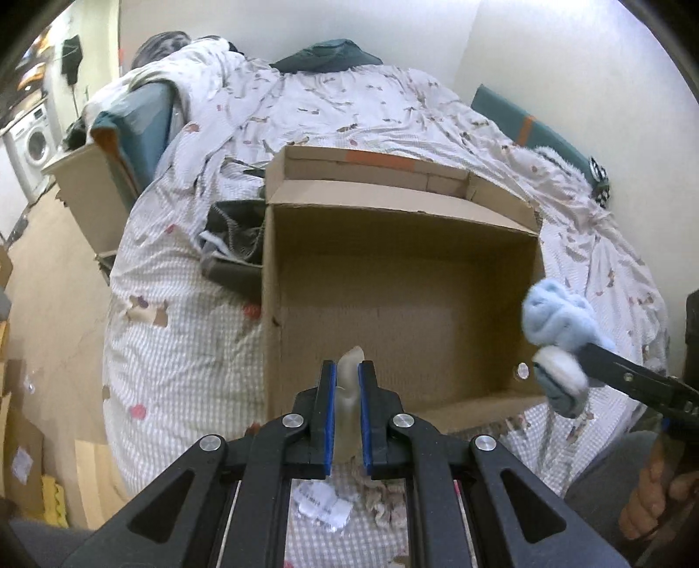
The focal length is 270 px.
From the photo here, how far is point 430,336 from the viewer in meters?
0.30

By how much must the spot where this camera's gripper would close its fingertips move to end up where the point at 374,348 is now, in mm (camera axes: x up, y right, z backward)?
(-21, 30, -159)

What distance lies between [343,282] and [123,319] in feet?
0.98

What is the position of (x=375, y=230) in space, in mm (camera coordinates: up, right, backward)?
(62, 26, -242)

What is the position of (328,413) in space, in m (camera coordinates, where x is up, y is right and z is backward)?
(-0.041, -0.006, -0.088)

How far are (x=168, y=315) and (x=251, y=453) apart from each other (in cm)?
28.6

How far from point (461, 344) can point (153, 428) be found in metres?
0.37

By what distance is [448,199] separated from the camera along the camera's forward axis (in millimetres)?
304

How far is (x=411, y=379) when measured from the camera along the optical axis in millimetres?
288

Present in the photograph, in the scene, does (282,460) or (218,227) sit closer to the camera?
(282,460)

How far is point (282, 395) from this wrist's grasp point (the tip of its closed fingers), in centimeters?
15.7

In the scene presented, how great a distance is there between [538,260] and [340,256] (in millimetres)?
230

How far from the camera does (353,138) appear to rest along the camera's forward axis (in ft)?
2.09

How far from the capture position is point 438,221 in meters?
0.23

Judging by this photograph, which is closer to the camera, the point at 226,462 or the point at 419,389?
the point at 226,462

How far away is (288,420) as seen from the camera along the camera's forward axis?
0.08 meters

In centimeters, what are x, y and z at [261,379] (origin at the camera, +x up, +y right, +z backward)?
(-8.7, -8.9, -26.4)

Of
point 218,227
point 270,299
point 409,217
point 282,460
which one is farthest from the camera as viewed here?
point 218,227

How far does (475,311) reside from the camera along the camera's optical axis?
321mm

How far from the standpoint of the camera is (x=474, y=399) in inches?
11.01

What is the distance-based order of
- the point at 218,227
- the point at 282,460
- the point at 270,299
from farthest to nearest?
the point at 218,227, the point at 270,299, the point at 282,460

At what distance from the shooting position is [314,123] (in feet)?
2.23

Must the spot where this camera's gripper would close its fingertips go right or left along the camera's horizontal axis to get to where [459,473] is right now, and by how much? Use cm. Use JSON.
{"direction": "right", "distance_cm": 3.4}

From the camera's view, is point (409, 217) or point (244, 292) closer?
point (409, 217)

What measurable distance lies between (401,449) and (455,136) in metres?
1.04

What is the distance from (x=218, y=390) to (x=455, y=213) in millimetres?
298

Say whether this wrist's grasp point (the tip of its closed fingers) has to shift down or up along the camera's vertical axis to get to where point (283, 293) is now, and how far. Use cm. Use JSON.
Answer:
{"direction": "up", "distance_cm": 3.9}
